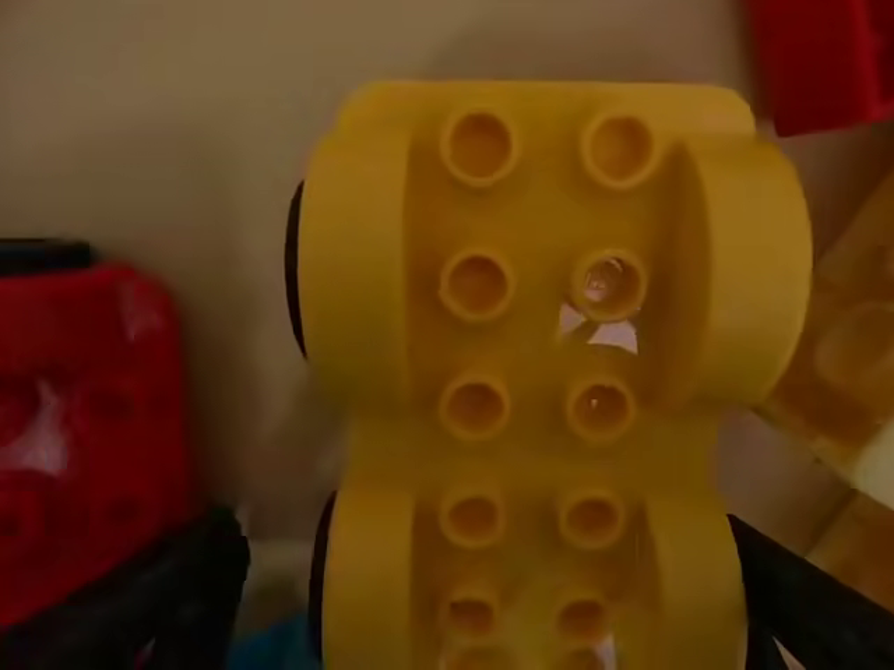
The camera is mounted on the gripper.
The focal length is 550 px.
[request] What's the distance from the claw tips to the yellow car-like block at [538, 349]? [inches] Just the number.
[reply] 1.7
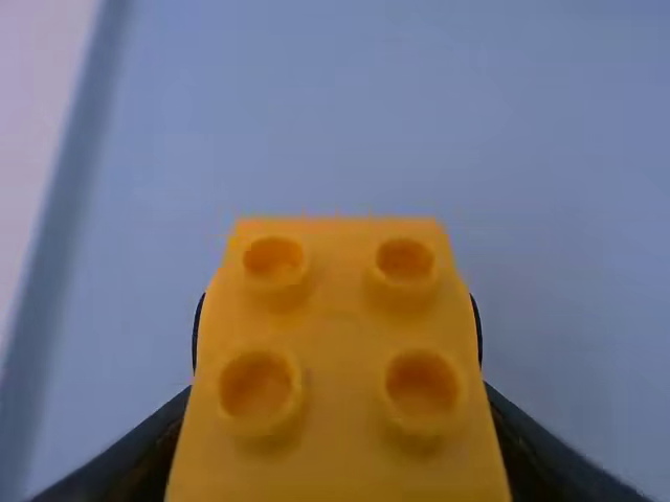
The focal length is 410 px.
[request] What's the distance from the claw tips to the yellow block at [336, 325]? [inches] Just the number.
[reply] 1.3
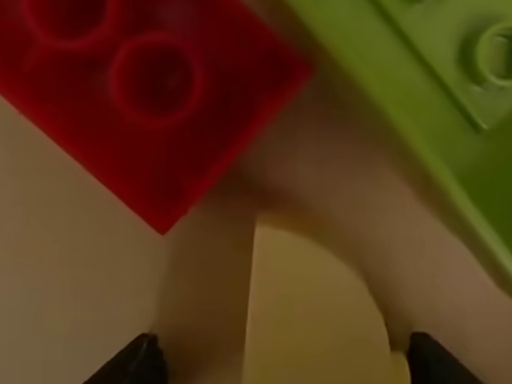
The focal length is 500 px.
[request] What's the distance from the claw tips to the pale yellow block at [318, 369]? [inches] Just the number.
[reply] 0.7
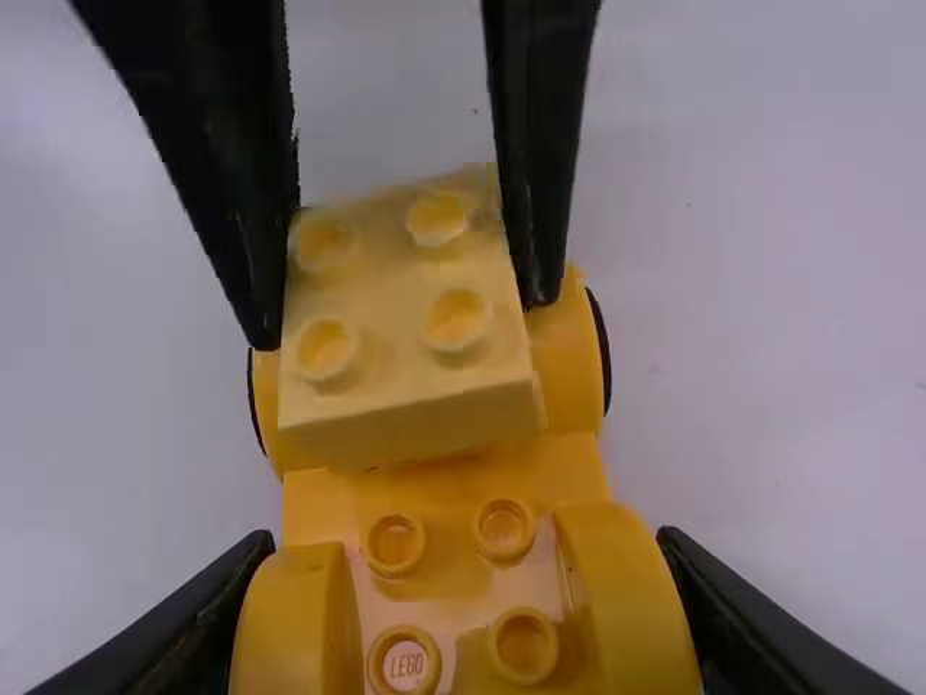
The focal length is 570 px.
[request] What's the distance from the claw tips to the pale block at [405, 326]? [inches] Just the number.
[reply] 1.8
